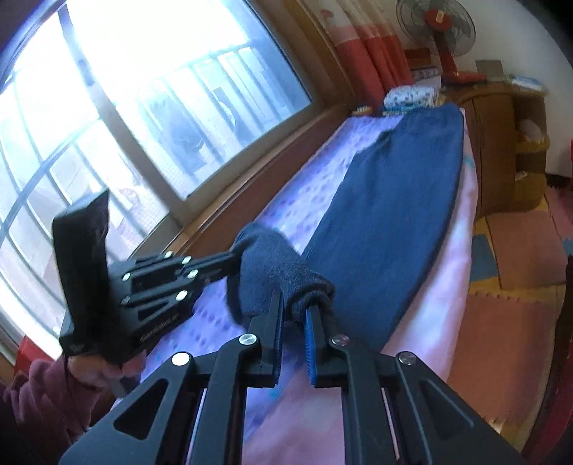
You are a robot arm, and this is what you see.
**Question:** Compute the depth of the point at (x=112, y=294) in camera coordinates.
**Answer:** About 11.4 cm from the camera.

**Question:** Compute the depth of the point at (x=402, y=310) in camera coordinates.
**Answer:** About 19.1 cm from the camera.

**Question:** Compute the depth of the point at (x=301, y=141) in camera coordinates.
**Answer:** About 59.4 cm from the camera.

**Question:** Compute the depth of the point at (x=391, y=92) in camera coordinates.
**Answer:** About 60.3 cm from the camera.

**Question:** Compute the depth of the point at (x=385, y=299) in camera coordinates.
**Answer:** About 21.1 cm from the camera.

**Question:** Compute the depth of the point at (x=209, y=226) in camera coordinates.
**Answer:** About 43.5 cm from the camera.

